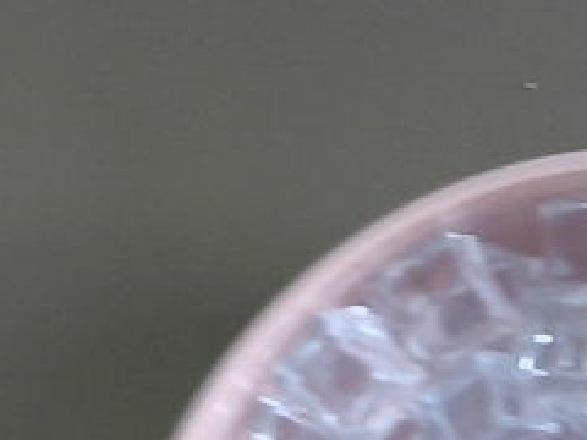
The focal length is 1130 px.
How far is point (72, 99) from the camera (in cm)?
32.2
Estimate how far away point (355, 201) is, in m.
0.317
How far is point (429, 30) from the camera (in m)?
0.318
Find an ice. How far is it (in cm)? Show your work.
Pixel: (348, 380)
Endpoints: (303, 338), (399, 418)
Apparent size = sqrt((399 - 303)^2 + (418 - 338)^2) = 125 px
Real size: about 2.8 cm
Depth = focal length * real size / apparent size = 1130 * 2.8 / 125 = 25.3 cm
